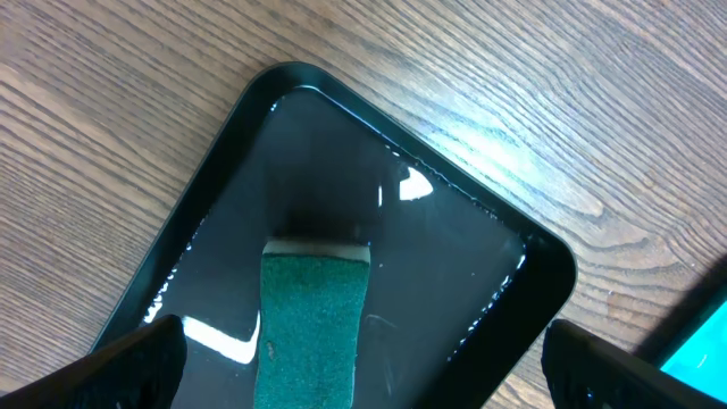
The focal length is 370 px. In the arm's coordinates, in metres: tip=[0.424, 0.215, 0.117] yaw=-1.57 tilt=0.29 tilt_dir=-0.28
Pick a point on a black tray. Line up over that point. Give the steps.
Black tray: pixel (456, 261)
Spot straight below the gripper: (346, 226)
Offset right in the image ≈ 0.066 m
Offset up in the image ≈ -0.023 m
Image right, in the arm's axes = (cos(yaw), sin(yaw)) = (cos(-1.57), sin(-1.57)) = (0.001, -1.000)
Image up, in the arm's axes = (-sin(yaw), cos(yaw)) = (1.000, 0.001)
Move = offset right · image right + offset up · image up = 0.066 · (0.001, -1.000) + (-0.023) · (1.000, 0.001) = (-0.023, -0.066) m
Goal = tip + move = (0.424, 0.215) + (-0.023, -0.066) = (0.401, 0.149) m
Length of the move = √((-0.023)² + (-0.066)²) = 0.070 m
Lined up before the move (within 0.02 m)? 0.070 ≥ 0.02, so no
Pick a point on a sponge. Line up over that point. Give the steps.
Sponge: pixel (312, 318)
Spot straight below the gripper: (346, 226)
Offset right in the image ≈ -0.018 m
Offset up in the image ≈ -0.041 m
Image right, in the arm's axes = (cos(yaw), sin(yaw)) = (cos(-1.57), sin(-1.57)) = (0.001, -1.000)
Image up, in the arm's axes = (-sin(yaw), cos(yaw)) = (1.000, 0.001)
Move = offset right · image right + offset up · image up = -0.018 · (0.001, -1.000) + (-0.041) · (1.000, 0.001) = (-0.041, 0.018) m
Goal = tip + move = (0.424, 0.215) + (-0.041, 0.018) = (0.383, 0.233) m
Length of the move = √((-0.041)² + 0.018²) = 0.045 m
Lined up before the move (within 0.02 m)? 0.045 ≥ 0.02, so no
